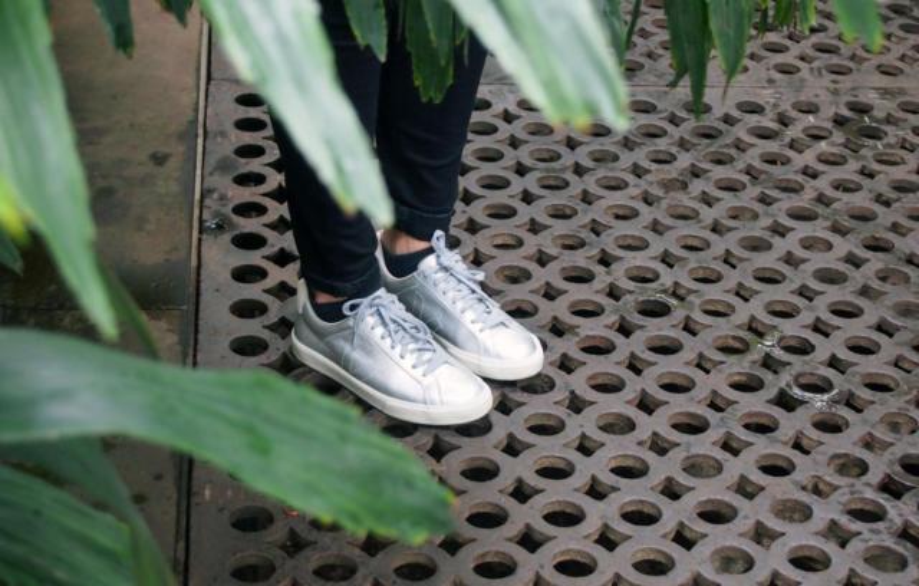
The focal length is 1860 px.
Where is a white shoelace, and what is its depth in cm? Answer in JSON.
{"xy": [398, 329], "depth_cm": 215.9}
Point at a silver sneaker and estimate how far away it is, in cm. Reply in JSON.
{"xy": [389, 361], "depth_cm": 213.7}
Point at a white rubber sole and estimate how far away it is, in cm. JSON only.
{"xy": [386, 400], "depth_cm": 212.4}
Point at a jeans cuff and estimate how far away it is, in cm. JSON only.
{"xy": [345, 286], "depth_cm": 212.4}
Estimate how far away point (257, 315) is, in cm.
227.9
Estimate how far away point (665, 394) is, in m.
2.164
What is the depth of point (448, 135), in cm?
209.6
